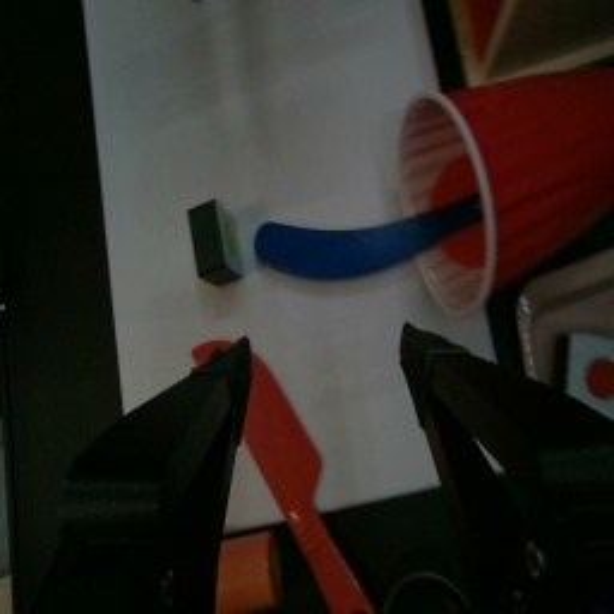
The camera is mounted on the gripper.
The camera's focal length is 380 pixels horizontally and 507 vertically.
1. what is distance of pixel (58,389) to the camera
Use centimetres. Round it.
It's about 30 cm away.
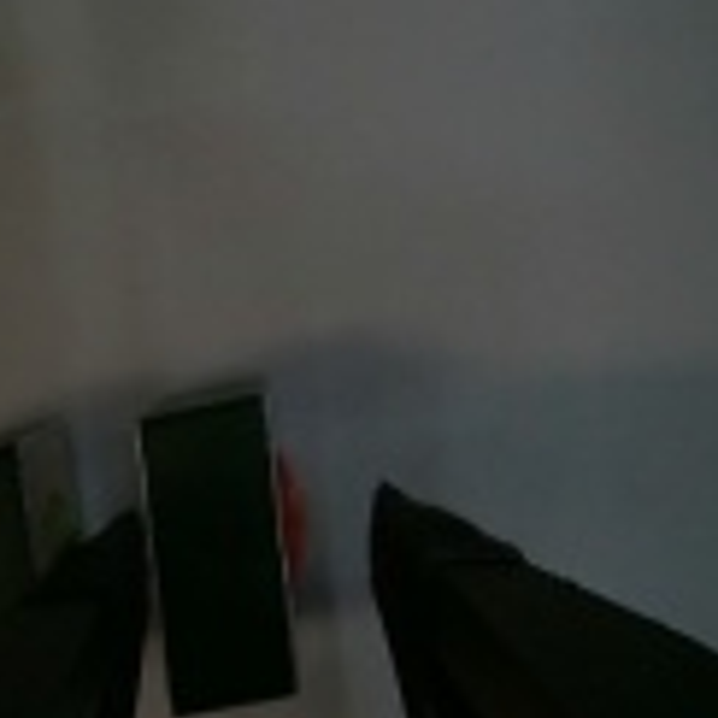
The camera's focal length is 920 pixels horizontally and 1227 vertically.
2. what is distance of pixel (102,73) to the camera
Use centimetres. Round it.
It's about 17 cm away.
